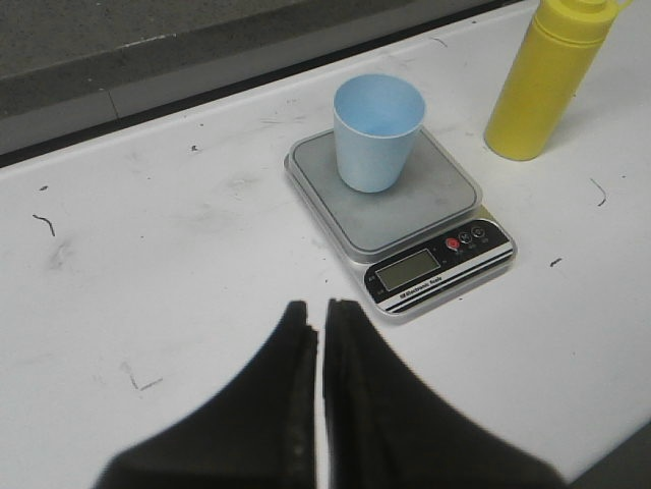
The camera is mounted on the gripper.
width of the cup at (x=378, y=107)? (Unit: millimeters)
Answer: Somewhere near 66 mm.
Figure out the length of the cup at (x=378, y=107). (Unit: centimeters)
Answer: It comes to about 9.8 cm.
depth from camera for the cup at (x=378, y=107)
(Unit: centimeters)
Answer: 43.5 cm.
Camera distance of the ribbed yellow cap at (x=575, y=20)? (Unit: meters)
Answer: It's 0.402 m away.
